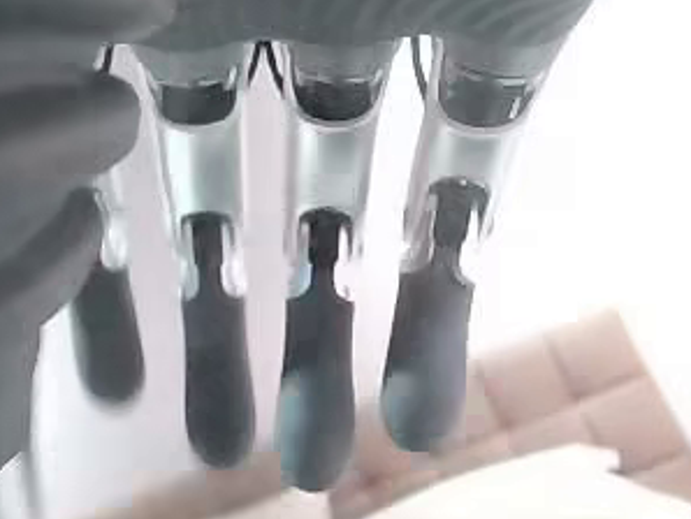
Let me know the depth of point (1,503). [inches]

5.4in

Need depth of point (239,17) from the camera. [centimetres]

9.6cm

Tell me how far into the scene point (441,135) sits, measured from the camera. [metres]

0.131m

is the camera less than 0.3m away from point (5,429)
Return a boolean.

True

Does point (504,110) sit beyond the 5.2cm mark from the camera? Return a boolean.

True

